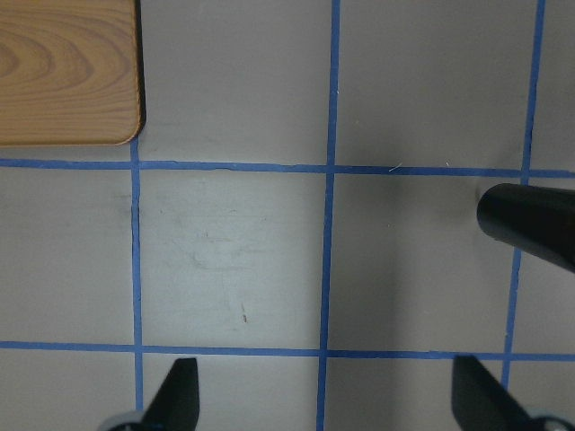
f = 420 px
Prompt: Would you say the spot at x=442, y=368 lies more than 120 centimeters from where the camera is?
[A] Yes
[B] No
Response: [B] No

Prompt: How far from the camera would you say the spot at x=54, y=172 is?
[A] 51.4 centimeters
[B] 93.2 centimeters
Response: [A] 51.4 centimeters

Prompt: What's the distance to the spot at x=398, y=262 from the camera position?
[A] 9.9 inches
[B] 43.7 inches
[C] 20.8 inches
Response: [C] 20.8 inches

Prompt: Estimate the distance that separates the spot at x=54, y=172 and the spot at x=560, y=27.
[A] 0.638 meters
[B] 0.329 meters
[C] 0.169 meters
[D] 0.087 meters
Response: [A] 0.638 meters

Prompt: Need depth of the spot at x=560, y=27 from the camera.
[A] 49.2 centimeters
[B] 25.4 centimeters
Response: [A] 49.2 centimeters

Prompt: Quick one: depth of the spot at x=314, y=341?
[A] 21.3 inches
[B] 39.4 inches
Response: [A] 21.3 inches

